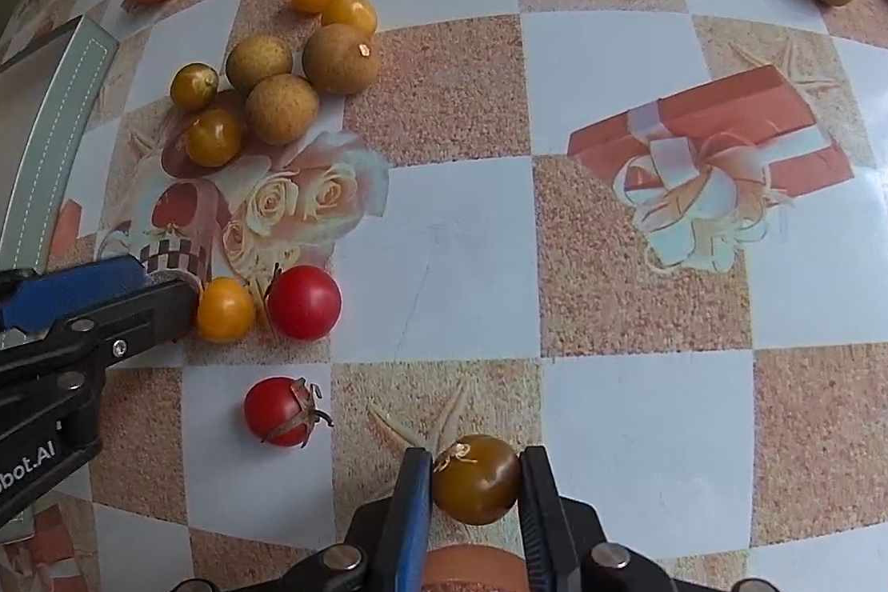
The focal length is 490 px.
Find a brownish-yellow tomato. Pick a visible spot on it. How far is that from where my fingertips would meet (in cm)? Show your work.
Where the fingertips would meet: at (476, 475), depth ≈ 12.9 cm
Brownish-yellow tomato: at (477, 471), depth ≈ 10.5 cm
Forward = object depth - fingertip depth = 10.5 - 12.9 = -2.4 cm
Right of the fingertips ≈ 0.0 cm
Down from the fingertips ≈ -0.8 cm
Straight-line distance = √(forward² + right² + down²) = √((-2.4)² + 0.0² + (-0.8)²) = 2.5 cm
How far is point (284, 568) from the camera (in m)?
0.15
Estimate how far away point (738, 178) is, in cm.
13.8
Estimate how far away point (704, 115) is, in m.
0.14
